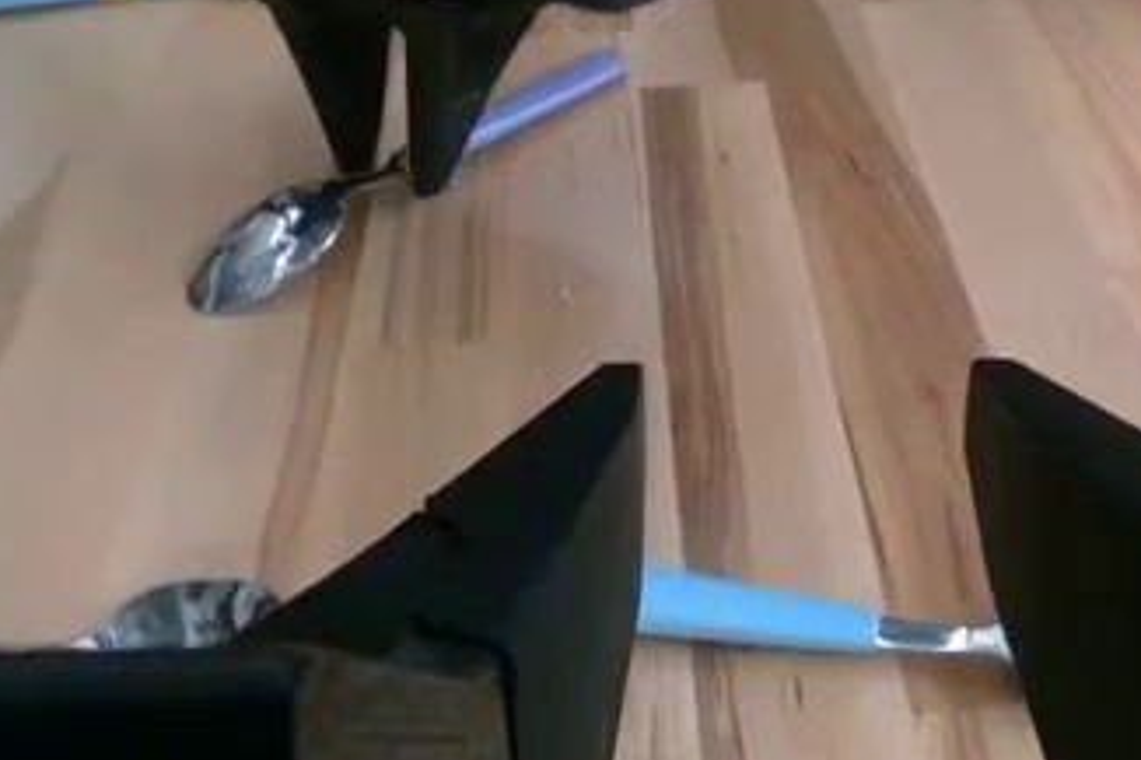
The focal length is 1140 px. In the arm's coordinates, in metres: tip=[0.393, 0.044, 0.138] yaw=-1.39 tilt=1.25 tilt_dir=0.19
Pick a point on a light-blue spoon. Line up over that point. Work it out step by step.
Light-blue spoon: at (757, 611)
Where the gripper would land: below the image
Offset right in the image ≈ -0.003 m
Offset up in the image ≈ 0.063 m
Image right, in the arm's axes = (cos(yaw), sin(yaw)) = (cos(-1.39), sin(-1.39)) = (0.180, -0.984)
Image up, in the arm's axes = (-sin(yaw), cos(yaw)) = (0.984, 0.180)
Move = offset right × image right + offset up × image up = -0.003 × (0.180, -0.984) + 0.063 × (0.984, 0.180) = (0.061, 0.014) m
Target = tip + move = (0.393, 0.044) + (0.061, 0.014) = (0.454, 0.058) m
Length of the move = √(0.061² + 0.014²) = 0.063 m
Lined up before the move (within 0.02 m)? 0.063 ≥ 0.02, so no
